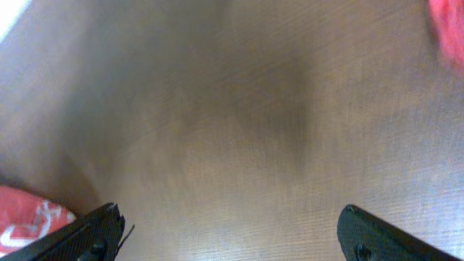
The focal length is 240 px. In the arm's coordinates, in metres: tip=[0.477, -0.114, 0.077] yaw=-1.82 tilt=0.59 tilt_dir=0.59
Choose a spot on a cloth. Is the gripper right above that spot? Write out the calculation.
Cloth: pixel (32, 217)
Spot straight below the gripper: (281, 174)
Offset right in the picture ≈ -0.286 m
Offset up in the picture ≈ -0.077 m
Picture right, in the arm's axes = (cos(yaw), sin(yaw)) = (cos(-1.82), sin(-1.82)) = (-0.247, -0.969)
Picture up, in the arm's axes = (-sin(yaw), cos(yaw)) = (0.969, -0.247)
Move = offset right * picture right + offset up * picture up = -0.286 * (-0.247, -0.969) + (-0.077) * (0.969, -0.247) = (-0.004, 0.296) m
New position = tip + move = (0.477, -0.114) + (-0.004, 0.296) = (0.473, 0.182) m
Length of the move = sqrt((-0.004)^2 + 0.296^2) = 0.296 m
Lined up (within 0.02 m)? 0.296 >= 0.02, so no
